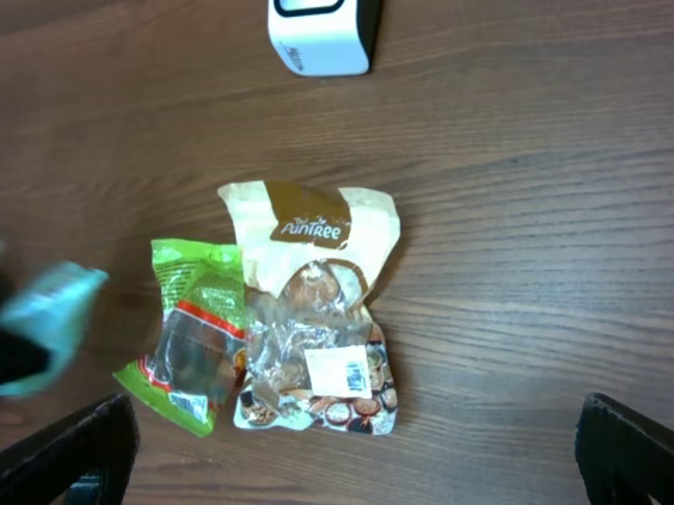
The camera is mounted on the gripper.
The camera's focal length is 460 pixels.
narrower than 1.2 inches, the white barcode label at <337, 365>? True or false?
false
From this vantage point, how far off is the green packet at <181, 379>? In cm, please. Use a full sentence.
The range from the camera to the green packet at <181, 379> is 39.0 centimetres.
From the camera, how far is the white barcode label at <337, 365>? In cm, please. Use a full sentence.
The estimated depth of the white barcode label at <337, 365> from the camera is 34.8 centimetres.
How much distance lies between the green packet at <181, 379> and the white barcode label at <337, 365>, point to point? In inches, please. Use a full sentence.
distance from the green packet at <181, 379> to the white barcode label at <337, 365> is roughly 5.7 inches
